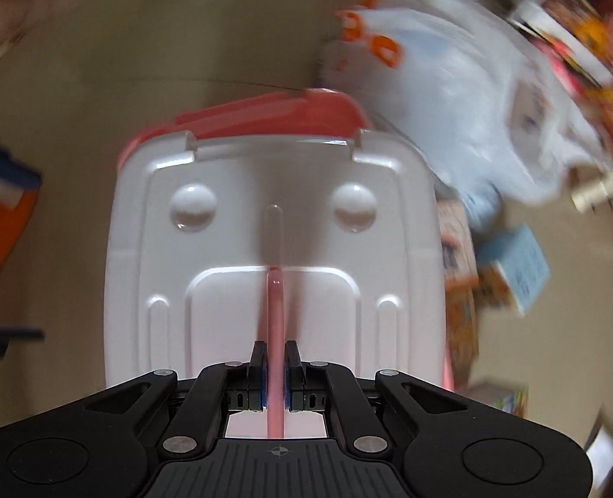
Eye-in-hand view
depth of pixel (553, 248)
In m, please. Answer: 0.467
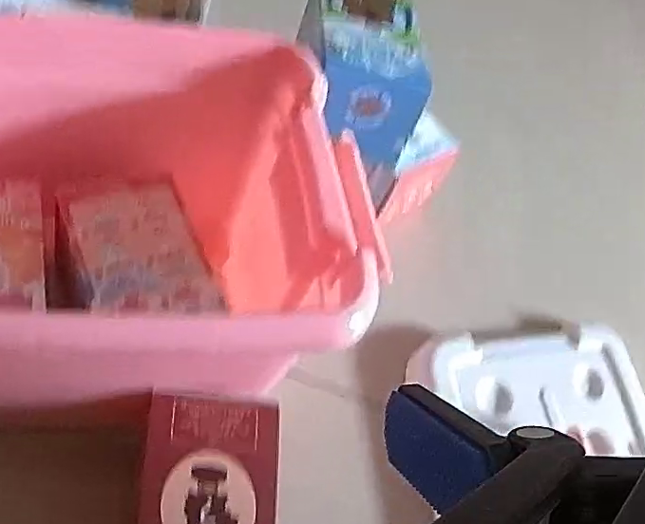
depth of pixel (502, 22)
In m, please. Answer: 0.792
